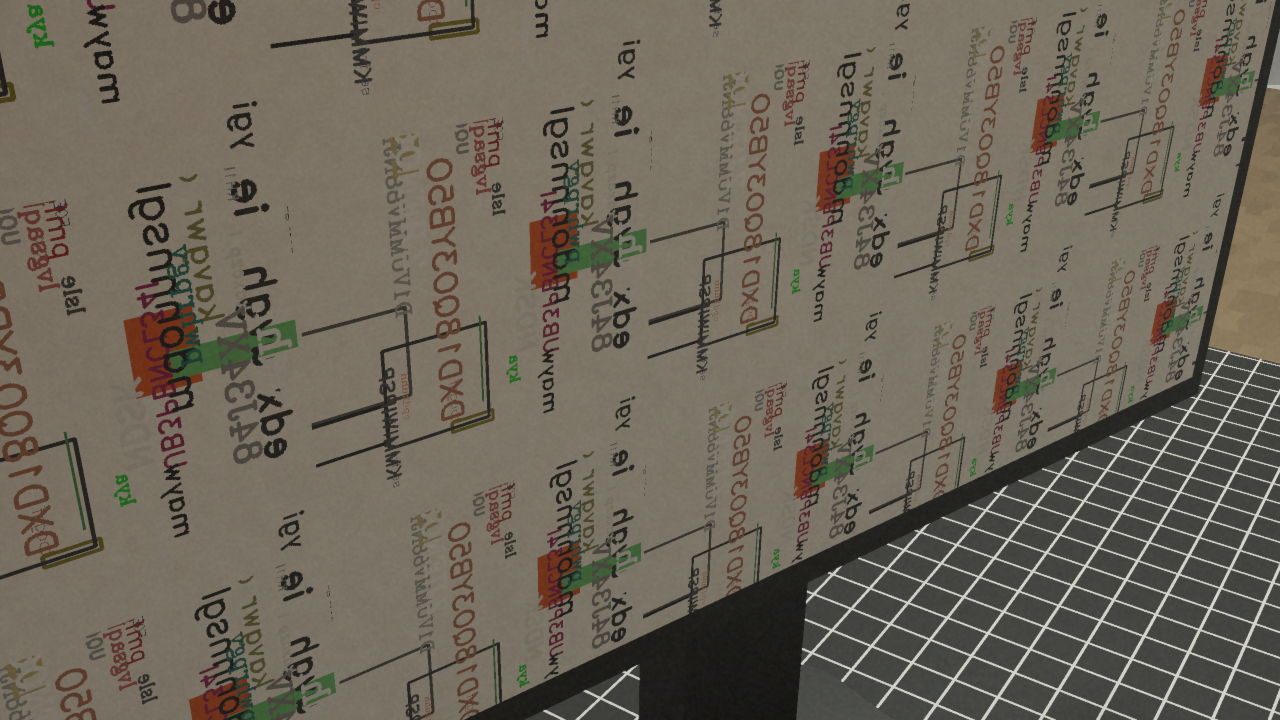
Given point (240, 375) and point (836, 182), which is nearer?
point (240, 375)

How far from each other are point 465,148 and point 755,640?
0.229 metres

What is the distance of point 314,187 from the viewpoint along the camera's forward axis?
0.287m

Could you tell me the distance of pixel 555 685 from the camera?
0.393 meters

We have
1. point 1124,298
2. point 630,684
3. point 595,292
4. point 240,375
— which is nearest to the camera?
point 240,375

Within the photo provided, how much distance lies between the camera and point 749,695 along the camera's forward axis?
47.3 centimetres

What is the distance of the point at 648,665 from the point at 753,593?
53 millimetres

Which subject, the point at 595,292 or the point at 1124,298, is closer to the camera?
the point at 595,292

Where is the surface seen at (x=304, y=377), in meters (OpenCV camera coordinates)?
(-0.076, 0.004, 0.302)

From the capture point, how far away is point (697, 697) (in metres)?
0.455

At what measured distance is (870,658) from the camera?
63.2 cm

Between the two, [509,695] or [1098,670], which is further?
[1098,670]

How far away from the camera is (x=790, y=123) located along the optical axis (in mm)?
368

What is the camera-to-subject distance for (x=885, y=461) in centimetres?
45.5

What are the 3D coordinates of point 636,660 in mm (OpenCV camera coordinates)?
(-1, 93, 412)

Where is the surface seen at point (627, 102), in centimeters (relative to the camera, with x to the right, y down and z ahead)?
(-0.3, -6.4, 33.0)

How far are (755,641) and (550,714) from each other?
165 millimetres

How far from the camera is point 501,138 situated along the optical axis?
0.311 meters

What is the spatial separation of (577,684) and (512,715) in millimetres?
23

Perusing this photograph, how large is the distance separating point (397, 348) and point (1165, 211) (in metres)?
0.327

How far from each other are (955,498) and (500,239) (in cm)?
24.0

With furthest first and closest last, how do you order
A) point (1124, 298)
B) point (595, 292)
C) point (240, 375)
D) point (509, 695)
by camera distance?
point (1124, 298) → point (509, 695) → point (595, 292) → point (240, 375)

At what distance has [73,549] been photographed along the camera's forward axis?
28.3 centimetres
